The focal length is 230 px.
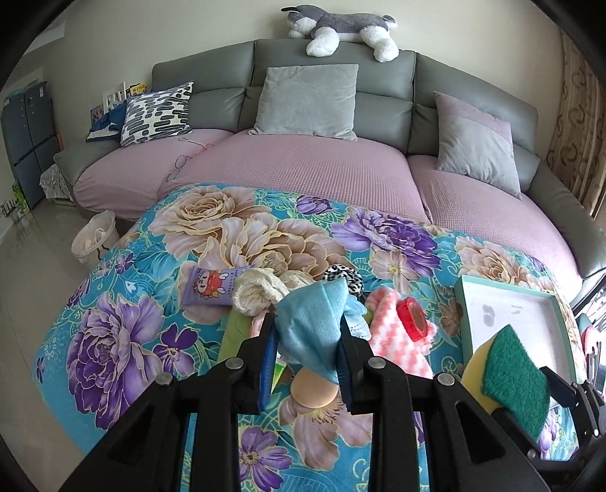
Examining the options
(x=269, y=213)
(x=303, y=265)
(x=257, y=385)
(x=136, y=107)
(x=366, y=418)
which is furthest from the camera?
(x=136, y=107)

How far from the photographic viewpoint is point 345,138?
755 mm

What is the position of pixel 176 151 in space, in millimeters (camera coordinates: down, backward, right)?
(-423, -732, -485)

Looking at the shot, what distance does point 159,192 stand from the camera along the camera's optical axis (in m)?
0.628

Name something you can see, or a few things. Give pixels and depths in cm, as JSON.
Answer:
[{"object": "crumpled blue face mask", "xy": [312, 325], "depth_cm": 9.4}, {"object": "floral cover", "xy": [125, 340], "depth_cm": 24.1}]

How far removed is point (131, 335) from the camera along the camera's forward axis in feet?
0.816

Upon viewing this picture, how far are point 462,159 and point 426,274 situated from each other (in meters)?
0.607

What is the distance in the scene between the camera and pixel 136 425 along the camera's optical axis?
0.140 ft

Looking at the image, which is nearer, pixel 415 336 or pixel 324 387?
pixel 324 387

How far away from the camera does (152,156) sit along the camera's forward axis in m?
0.718

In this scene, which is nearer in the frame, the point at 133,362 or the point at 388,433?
the point at 388,433

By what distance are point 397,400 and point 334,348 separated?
3.9 centimetres

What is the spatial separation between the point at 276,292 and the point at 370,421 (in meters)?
0.178

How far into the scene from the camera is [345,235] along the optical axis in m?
0.403

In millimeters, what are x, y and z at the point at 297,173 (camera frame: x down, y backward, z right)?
(-220, -560, -12)

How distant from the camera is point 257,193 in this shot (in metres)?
0.487

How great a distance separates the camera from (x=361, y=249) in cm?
38.0

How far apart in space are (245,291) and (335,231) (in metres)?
0.228
